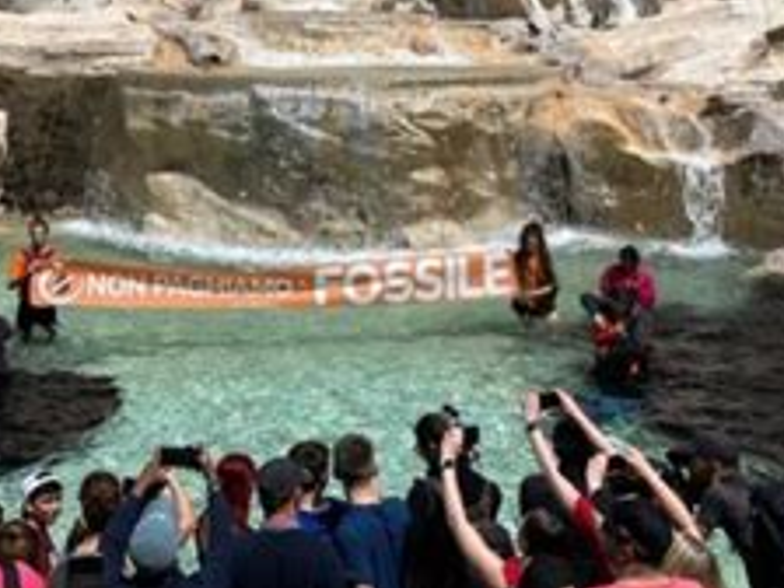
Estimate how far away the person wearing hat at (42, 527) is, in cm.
441.4
